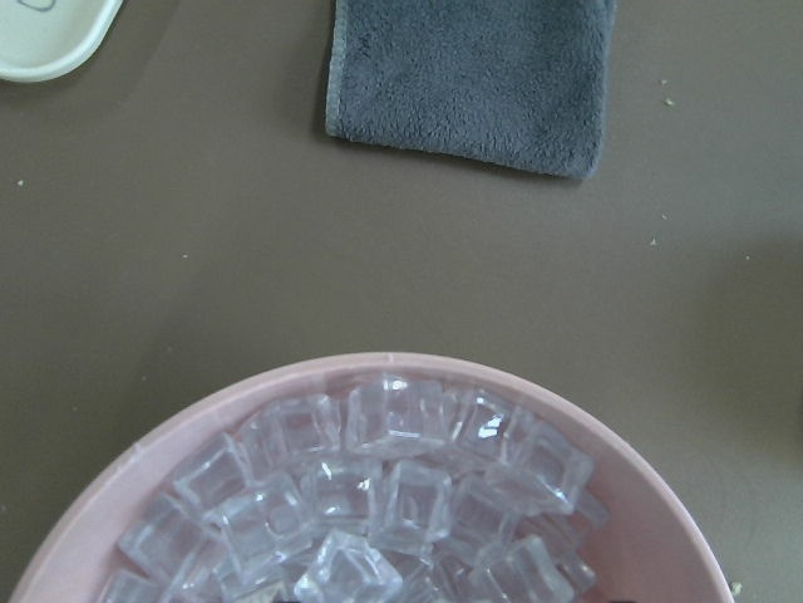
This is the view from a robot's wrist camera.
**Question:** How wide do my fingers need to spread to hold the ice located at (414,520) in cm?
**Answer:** around 2.3 cm

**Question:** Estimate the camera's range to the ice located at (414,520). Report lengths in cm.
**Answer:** around 18.8 cm

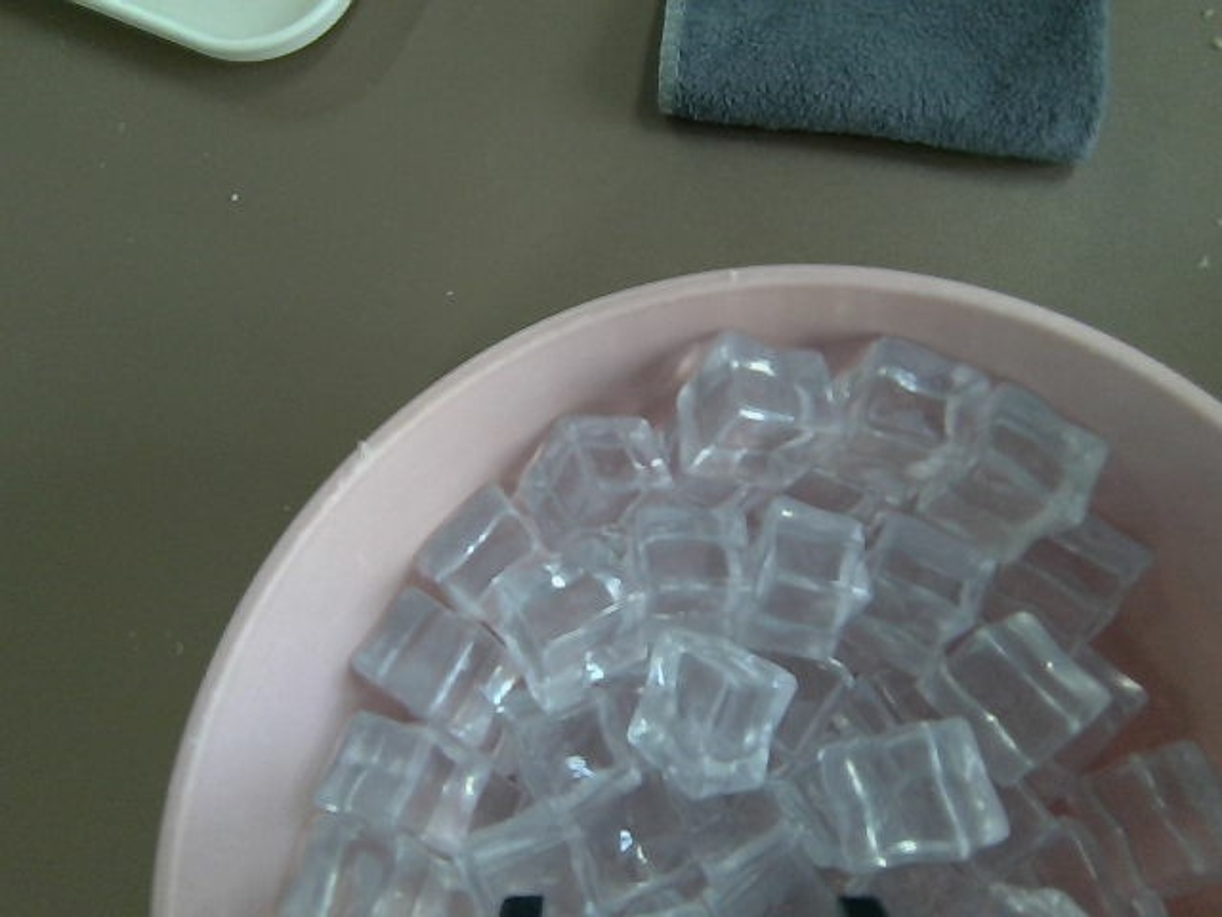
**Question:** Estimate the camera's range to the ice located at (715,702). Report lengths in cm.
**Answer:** around 17.3 cm

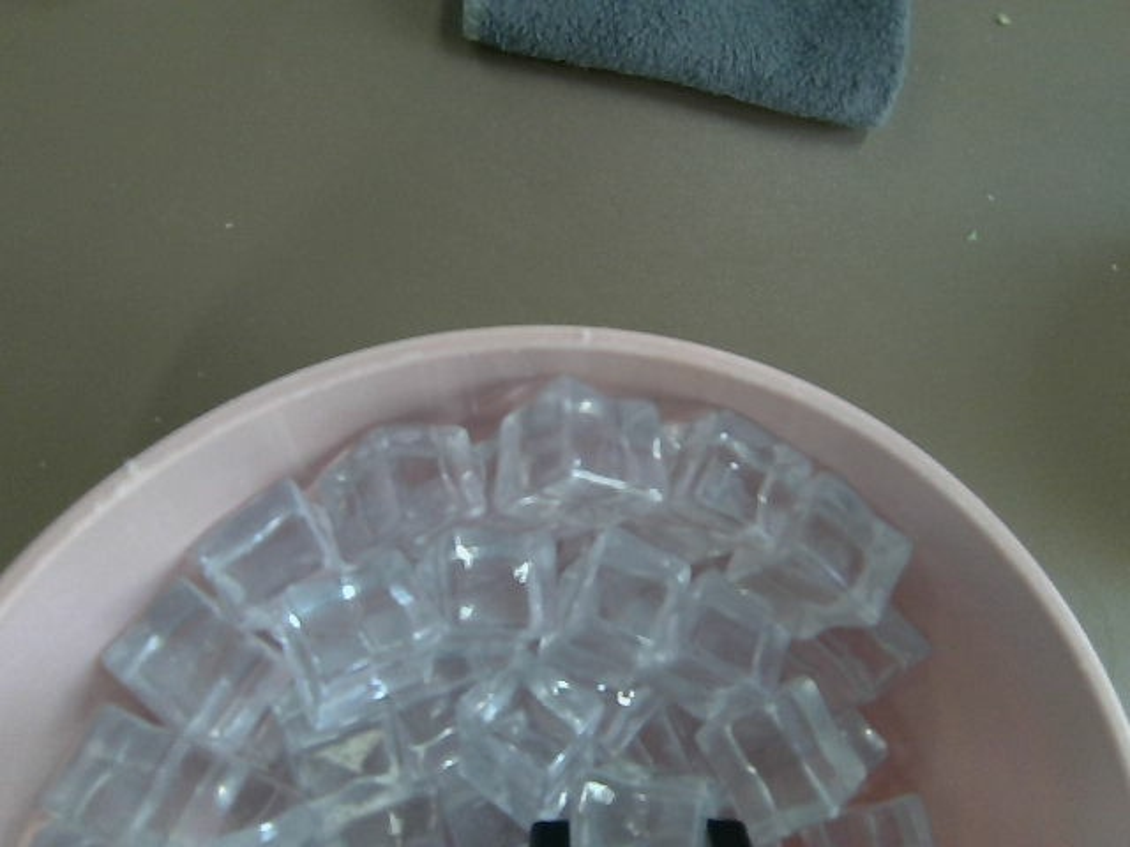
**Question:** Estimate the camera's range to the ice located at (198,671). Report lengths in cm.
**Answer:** around 14.6 cm

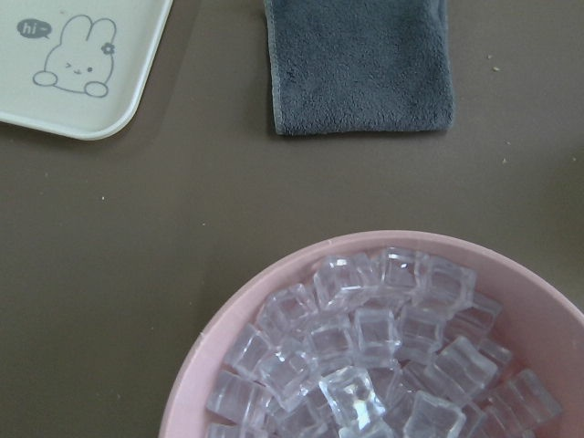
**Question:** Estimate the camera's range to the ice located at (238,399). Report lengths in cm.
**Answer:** around 20.9 cm

